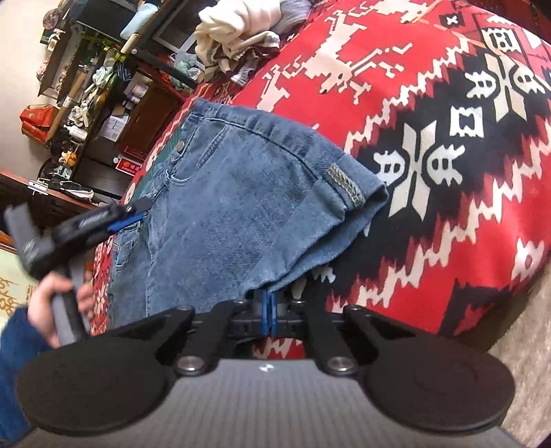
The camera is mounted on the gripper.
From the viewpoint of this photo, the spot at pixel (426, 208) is 12 centimeters away.
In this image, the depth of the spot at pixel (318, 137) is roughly 17 centimeters.
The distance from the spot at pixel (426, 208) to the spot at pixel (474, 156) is 4 centimeters.
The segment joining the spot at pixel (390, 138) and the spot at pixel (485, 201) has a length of 7 centimeters.
